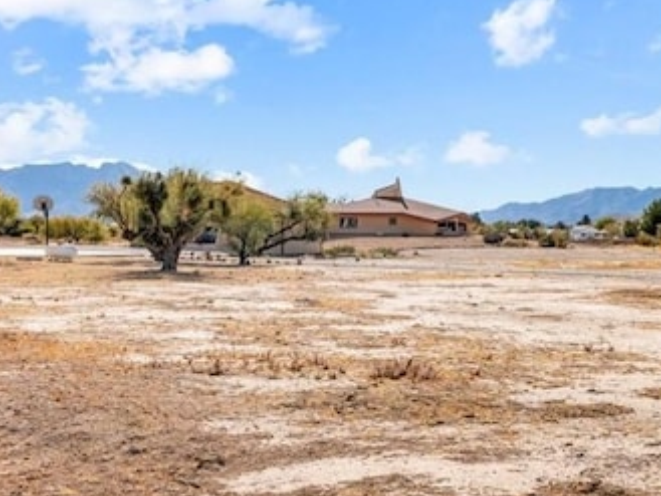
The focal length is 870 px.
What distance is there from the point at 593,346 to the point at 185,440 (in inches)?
379

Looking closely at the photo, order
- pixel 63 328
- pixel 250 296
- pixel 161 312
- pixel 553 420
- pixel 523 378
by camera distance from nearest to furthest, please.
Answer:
pixel 553 420 < pixel 523 378 < pixel 63 328 < pixel 161 312 < pixel 250 296

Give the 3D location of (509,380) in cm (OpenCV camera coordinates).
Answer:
(248, 185, 1245)

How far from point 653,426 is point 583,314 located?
483 inches

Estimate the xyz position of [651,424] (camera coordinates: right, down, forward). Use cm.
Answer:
(352, 194, 992)

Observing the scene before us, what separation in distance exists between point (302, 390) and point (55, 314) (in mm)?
10098

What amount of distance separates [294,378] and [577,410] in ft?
12.4

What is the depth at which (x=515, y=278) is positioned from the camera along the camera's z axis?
3573 cm

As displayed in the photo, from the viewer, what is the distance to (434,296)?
87.5 ft

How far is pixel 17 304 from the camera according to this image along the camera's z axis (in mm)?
21599

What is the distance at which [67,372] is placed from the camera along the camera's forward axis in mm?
11957

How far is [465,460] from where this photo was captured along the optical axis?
27.1ft

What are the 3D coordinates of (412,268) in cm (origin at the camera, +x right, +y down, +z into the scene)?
(402, 99, 4349)

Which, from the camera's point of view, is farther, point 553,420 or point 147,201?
point 147,201

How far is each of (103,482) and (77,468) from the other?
51cm

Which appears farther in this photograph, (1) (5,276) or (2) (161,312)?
(1) (5,276)

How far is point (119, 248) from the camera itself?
223 feet

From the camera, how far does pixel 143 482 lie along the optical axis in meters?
7.25

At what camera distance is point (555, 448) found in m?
8.76

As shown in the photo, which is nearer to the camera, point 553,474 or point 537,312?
point 553,474

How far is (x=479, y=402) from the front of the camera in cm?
1088

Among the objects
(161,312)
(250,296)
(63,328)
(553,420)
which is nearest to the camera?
(553,420)

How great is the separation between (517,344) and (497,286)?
1532cm
